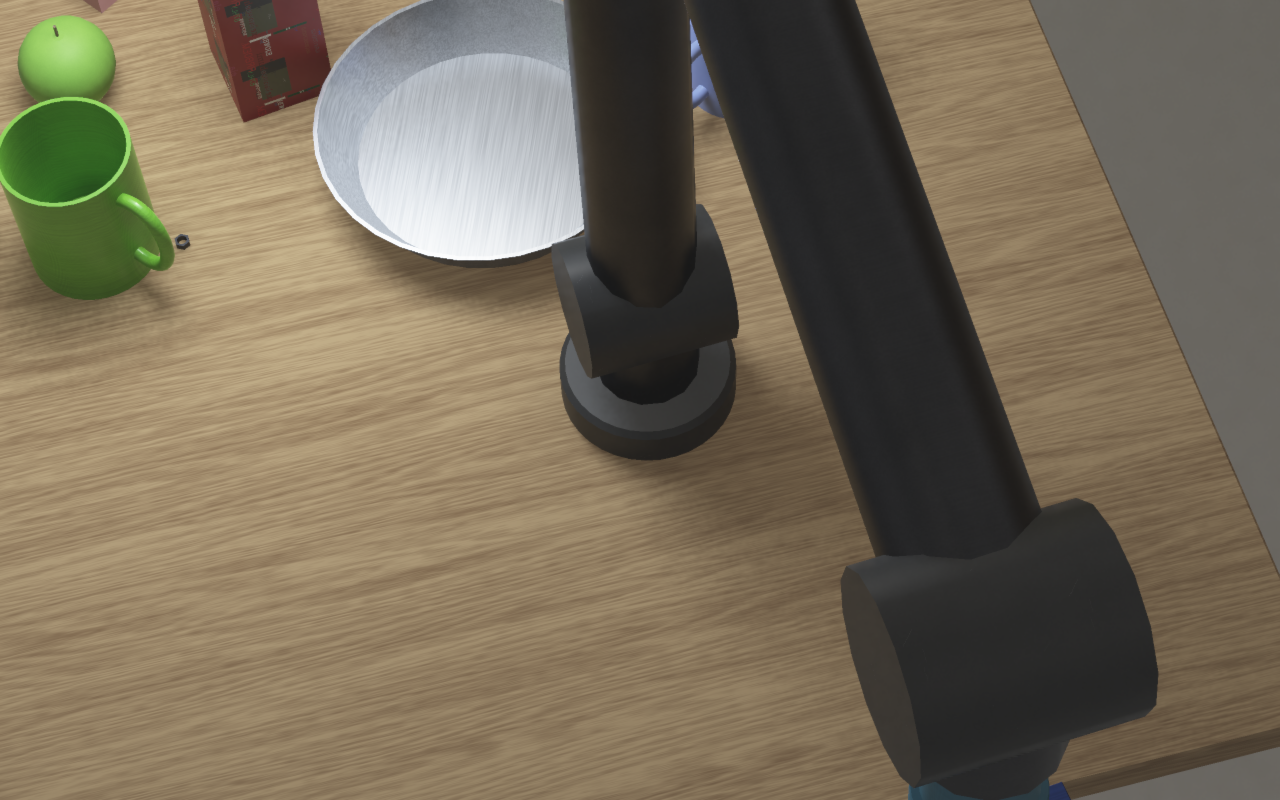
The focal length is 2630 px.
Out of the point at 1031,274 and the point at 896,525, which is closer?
the point at 896,525

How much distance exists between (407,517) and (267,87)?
358 millimetres

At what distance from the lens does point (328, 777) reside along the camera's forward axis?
5.396 ft

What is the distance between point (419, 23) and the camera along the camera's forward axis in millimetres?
1916

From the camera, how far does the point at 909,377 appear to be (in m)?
1.036

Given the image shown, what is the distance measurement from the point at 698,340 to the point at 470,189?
0.919 feet

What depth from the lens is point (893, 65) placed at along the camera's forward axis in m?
1.926

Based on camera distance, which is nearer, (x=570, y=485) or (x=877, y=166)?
(x=877, y=166)

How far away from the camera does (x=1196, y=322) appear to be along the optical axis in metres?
2.907

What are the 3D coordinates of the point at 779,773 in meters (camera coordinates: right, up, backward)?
(0.087, -0.232, -1.638)

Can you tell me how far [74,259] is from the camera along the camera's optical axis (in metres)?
1.795

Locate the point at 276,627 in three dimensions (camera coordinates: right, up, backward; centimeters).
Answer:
(-23.5, -14.7, -170.0)

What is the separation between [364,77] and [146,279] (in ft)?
0.710

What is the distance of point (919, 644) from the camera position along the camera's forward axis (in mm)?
993

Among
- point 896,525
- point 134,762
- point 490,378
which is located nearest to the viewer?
point 896,525

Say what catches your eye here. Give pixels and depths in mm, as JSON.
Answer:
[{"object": "pan", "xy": [456, 131], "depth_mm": 1900}]

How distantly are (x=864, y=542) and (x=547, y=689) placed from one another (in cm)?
23.0

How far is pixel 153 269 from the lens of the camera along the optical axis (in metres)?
1.818
